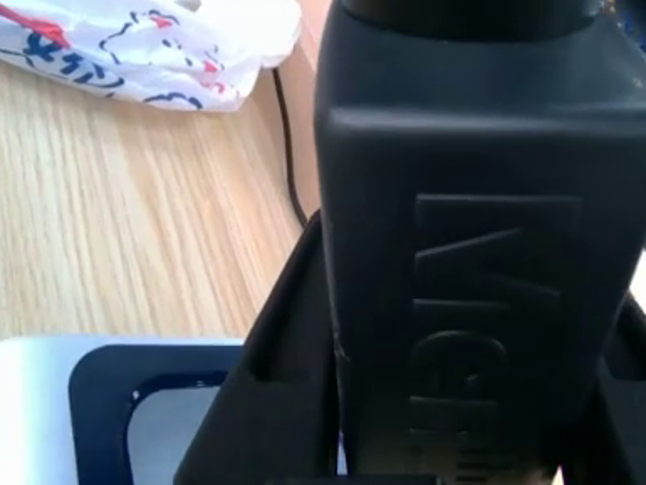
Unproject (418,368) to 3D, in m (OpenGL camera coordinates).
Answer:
(0.013, -0.017, -0.071)

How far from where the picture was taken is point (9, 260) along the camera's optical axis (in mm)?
206

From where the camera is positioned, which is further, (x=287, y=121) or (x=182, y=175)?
(x=287, y=121)

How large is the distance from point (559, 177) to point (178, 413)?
122 millimetres

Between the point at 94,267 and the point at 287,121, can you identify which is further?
the point at 287,121

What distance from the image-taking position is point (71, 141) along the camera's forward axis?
0.258 metres

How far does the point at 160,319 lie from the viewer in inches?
9.59

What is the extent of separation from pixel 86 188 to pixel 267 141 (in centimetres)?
18.0

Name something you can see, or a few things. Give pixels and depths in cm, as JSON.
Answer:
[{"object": "handheld scanner", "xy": [470, 272], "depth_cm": 6.0}]

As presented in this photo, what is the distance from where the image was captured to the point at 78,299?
0.218m

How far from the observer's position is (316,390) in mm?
79

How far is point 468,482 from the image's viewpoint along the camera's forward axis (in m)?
0.088

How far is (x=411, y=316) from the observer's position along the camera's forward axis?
0.066 metres

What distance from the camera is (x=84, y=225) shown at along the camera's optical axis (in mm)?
239

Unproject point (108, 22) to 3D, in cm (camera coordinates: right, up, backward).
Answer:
(-9.4, 9.7, -25.7)

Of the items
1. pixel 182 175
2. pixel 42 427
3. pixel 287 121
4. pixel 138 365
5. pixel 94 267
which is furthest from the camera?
pixel 287 121

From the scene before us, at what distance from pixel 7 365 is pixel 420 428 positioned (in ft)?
0.311

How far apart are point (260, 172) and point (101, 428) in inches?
10.50
